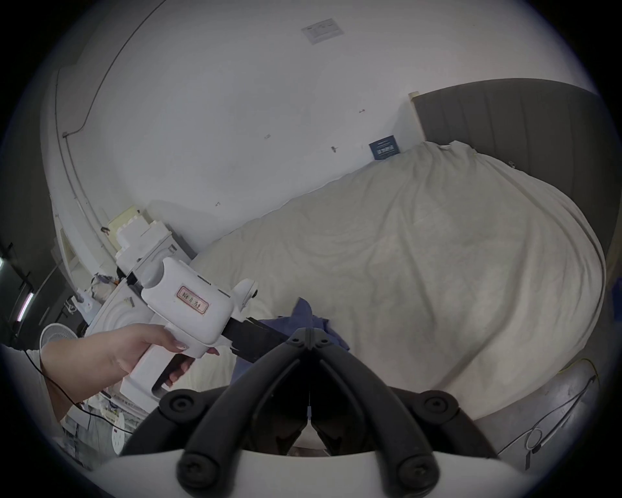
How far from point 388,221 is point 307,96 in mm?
971

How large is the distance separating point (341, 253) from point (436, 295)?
0.265m

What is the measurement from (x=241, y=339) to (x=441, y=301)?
0.298m

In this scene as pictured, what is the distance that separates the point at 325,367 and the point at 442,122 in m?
1.012

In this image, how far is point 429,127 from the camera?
2.360 feet

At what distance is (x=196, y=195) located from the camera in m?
1.298

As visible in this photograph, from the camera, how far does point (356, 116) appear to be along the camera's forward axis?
92.0 centimetres

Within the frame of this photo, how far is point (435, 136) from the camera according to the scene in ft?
2.307

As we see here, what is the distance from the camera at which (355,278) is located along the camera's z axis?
38.8cm

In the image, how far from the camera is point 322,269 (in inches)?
18.28

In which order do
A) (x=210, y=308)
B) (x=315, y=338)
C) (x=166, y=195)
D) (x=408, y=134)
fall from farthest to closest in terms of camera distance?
(x=166, y=195) > (x=408, y=134) > (x=210, y=308) > (x=315, y=338)

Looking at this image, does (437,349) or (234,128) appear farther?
(234,128)

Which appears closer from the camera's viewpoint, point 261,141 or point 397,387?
point 397,387

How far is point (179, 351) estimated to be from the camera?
0.491 ft

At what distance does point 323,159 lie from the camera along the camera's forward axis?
1.100 metres

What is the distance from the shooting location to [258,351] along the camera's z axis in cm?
18.1

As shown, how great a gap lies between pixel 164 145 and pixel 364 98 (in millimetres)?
1555

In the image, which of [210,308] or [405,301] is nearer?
[210,308]

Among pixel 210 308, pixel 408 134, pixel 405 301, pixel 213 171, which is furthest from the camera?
pixel 213 171

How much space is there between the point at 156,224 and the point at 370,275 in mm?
1848

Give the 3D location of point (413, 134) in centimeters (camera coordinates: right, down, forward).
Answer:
(66.5, -74.7, 92.4)

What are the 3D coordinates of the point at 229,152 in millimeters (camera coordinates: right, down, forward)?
(-572, -680, 1099)

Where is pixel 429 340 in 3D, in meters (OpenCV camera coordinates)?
(0.173, 0.134, 0.213)
